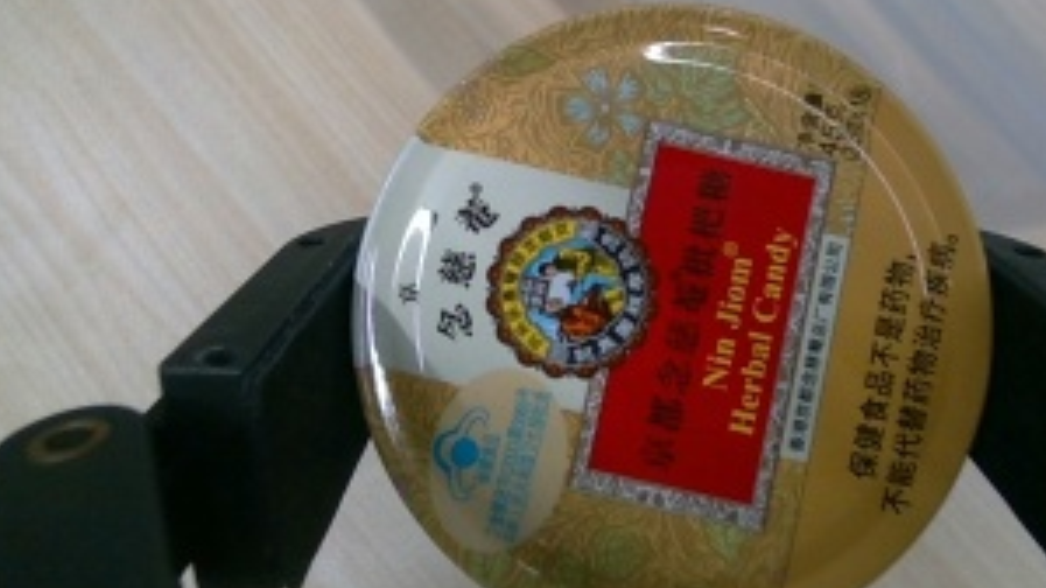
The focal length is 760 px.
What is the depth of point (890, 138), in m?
0.081
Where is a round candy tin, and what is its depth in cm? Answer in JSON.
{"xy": [676, 323], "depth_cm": 8.0}
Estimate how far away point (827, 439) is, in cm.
7.9
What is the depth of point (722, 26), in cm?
8.2
